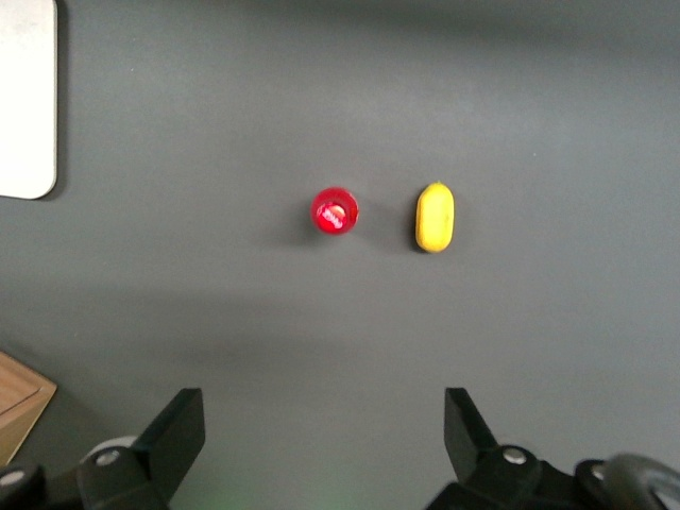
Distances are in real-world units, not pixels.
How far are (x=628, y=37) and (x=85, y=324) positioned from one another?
0.82m

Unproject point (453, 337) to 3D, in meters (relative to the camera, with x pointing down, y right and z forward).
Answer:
(0.117, 0.154, 0.583)

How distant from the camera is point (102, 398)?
1.927 feet

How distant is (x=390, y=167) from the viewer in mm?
542

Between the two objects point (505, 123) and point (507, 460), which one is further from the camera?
point (505, 123)

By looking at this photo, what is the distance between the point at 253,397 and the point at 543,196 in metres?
0.49

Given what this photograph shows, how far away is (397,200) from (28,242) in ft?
1.65

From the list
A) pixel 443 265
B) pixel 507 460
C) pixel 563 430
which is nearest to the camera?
pixel 507 460

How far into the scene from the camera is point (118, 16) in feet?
1.66

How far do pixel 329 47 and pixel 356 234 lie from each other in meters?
0.24

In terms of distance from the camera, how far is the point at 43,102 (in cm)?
51.8

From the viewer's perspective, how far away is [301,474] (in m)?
0.61

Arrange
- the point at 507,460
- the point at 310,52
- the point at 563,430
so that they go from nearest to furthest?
the point at 507,460 → the point at 310,52 → the point at 563,430

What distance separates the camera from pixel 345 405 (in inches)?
23.48

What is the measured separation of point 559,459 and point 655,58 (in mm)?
579

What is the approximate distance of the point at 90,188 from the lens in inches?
21.21

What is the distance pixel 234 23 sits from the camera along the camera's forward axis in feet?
1.67

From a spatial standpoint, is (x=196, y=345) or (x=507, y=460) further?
(x=196, y=345)

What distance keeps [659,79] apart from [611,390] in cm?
43.7

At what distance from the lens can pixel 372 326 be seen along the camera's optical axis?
577 millimetres

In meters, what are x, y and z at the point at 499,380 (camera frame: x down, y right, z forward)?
(0.183, 0.226, 0.595)

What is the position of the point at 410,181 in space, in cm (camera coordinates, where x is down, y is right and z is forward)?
(-9.9, 8.7, 54.5)

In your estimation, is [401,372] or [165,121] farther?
[401,372]
